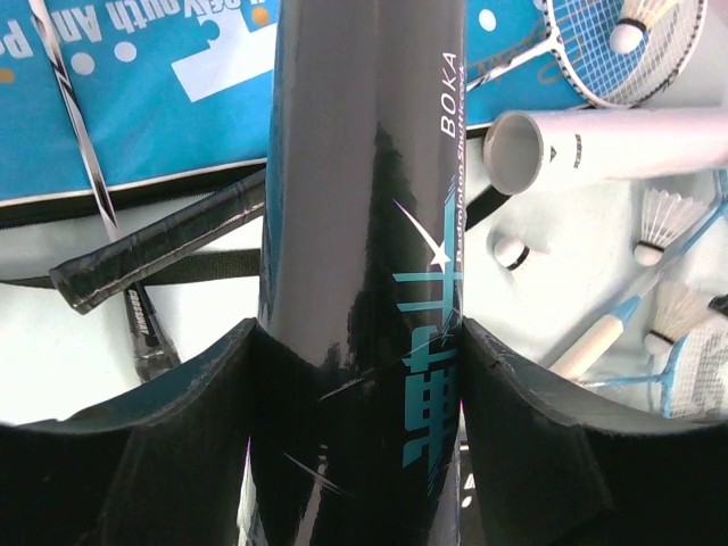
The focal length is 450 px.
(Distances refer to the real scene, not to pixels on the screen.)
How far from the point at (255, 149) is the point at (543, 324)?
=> 0.318 m.
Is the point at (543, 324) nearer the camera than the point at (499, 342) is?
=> No.
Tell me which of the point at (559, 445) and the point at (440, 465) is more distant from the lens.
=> The point at (440, 465).
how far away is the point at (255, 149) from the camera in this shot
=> 0.296 m.
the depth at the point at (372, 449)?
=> 0.112 m.
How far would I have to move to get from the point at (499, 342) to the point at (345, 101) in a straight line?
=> 0.076 m.
